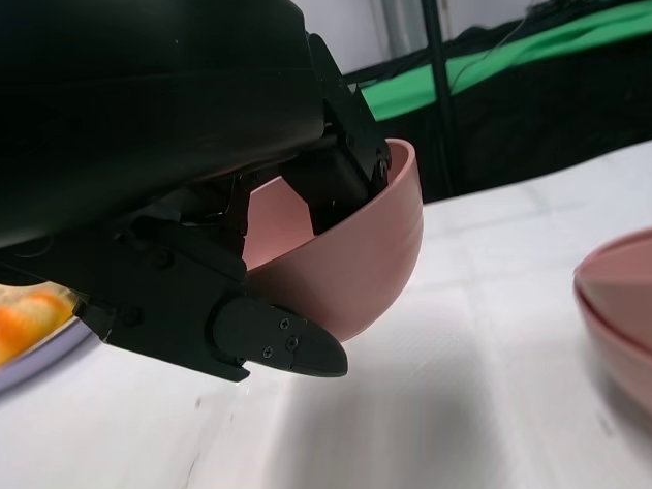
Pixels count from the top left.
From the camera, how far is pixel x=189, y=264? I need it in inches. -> Around 3.7 in.
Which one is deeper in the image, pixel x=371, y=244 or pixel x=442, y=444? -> Pixel x=442, y=444.
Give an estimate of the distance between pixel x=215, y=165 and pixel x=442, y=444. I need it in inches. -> Around 7.1 in.
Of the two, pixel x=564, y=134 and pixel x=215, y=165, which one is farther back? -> Pixel x=564, y=134.
